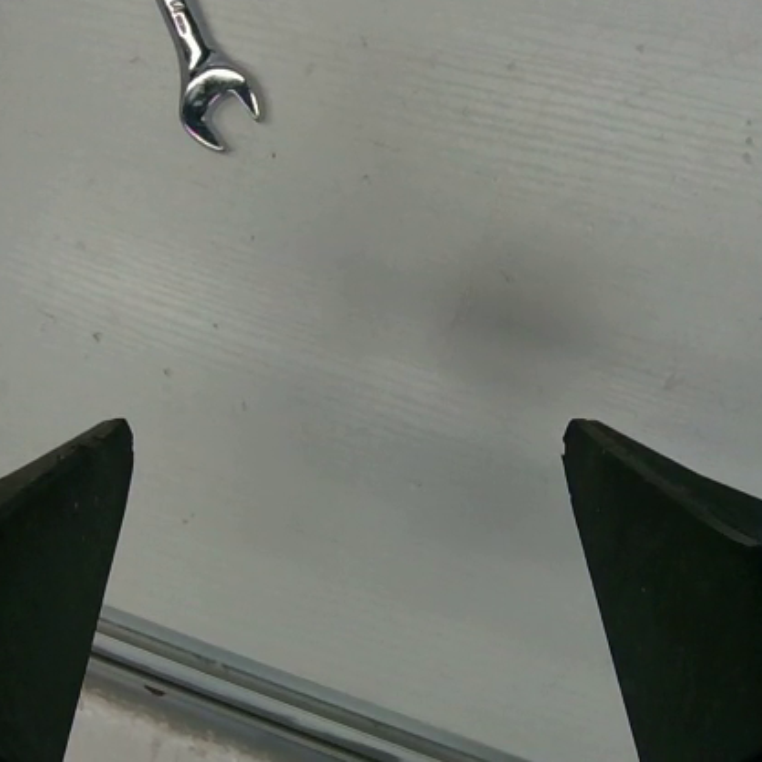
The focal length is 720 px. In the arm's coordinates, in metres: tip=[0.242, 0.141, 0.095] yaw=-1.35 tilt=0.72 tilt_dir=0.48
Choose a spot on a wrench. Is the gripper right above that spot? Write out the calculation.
Wrench: pixel (212, 77)
Going straight down, the gripper lands at: (414, 348)
Error right in the image: about -0.069 m
Error up in the image: about 0.094 m
Image right, in the arm's axes = (cos(yaw), sin(yaw)) = (cos(-1.35), sin(-1.35)) = (0.219, -0.976)
Image up, in the arm's axes = (-sin(yaw), cos(yaw)) = (0.976, 0.219)
Move = error right * image right + error up * image up = -0.069 * (0.219, -0.976) + 0.094 * (0.976, 0.219) = (0.077, 0.088) m
Target = tip + move = (0.242, 0.141) + (0.077, 0.088) = (0.319, 0.229) m
Length of the move = sqrt(0.077^2 + 0.088^2) = 0.117 m
Lined up (within 0.02 m)? 0.117 >= 0.02, so no
